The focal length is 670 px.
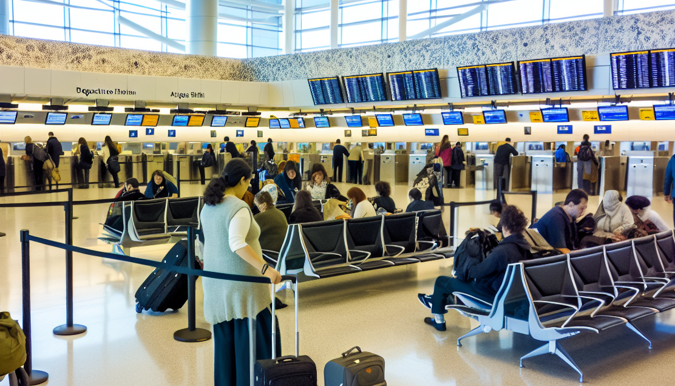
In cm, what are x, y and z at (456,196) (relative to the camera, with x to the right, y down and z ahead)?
(291, 9, 1707)

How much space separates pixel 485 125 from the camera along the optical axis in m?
19.9

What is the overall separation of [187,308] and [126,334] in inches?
32.1

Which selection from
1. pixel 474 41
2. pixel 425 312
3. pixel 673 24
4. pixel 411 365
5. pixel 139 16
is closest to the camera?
pixel 411 365

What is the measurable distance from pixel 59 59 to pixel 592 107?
1436 centimetres

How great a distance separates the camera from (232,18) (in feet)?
114

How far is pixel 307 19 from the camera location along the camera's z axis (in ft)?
119

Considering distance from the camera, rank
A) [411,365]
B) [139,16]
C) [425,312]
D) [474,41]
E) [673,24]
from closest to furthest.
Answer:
[411,365] → [425,312] → [673,24] → [474,41] → [139,16]

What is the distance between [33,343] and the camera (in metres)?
4.82

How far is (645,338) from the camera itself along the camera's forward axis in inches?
206

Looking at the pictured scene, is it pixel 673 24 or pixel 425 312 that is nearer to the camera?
pixel 425 312

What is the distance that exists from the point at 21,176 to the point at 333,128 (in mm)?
10277

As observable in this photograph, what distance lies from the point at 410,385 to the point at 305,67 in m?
18.5

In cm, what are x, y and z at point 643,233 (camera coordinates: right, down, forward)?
(283, 38, 658)

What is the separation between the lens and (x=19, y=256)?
8.09 meters

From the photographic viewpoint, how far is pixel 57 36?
2691 cm

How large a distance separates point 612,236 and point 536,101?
38.6 feet

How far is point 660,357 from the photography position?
16.8ft

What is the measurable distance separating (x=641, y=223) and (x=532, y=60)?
10.9m

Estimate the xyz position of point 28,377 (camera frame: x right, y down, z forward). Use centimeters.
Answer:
(-189, 113, 394)

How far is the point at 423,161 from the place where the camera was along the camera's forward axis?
20.6 meters

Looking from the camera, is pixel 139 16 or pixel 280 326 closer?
pixel 280 326

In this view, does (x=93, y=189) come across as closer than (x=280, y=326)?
No
